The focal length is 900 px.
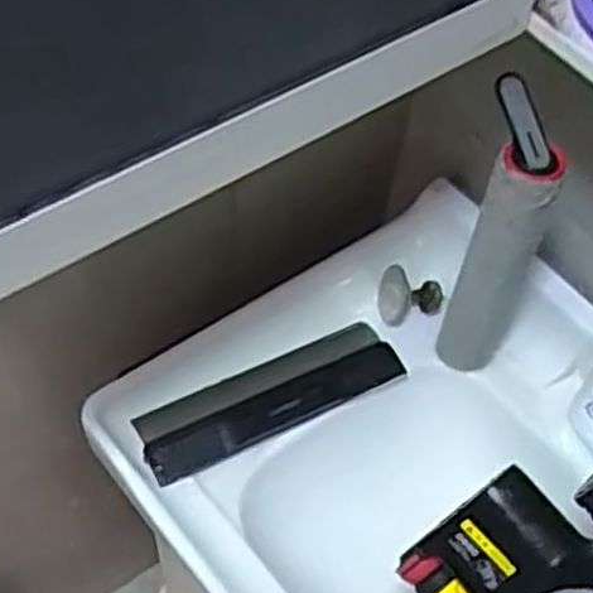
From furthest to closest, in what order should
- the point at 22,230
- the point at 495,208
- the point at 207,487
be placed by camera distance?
1. the point at 207,487
2. the point at 495,208
3. the point at 22,230

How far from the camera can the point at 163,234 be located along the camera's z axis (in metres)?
0.903

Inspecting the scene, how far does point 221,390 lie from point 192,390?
30 mm

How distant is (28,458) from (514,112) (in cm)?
61.0

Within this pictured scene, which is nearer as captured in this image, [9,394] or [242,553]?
[242,553]

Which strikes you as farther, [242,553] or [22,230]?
[242,553]

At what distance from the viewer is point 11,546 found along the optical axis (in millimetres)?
1063

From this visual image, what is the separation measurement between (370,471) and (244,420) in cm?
13.7

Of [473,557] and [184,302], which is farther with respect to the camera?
[184,302]

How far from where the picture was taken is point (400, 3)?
1.965 feet

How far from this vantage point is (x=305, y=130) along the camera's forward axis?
23.45 inches

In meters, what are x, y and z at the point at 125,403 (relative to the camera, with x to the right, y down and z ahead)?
(-0.164, 0.103, 0.855)

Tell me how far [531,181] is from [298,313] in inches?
11.67

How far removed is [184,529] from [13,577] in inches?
28.09

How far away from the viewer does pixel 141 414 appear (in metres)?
0.867

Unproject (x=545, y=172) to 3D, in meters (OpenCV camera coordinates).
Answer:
(0.200, -0.098, 0.741)

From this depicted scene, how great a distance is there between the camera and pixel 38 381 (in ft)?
2.989

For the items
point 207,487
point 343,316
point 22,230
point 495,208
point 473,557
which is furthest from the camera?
point 343,316

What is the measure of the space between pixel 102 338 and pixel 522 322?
1.406 feet

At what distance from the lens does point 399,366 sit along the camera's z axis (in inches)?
36.11

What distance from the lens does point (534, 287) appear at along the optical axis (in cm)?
91.4

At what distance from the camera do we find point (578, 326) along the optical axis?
2.993 ft

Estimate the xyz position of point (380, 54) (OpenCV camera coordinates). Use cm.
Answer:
(5.3, -15.1, 59.2)
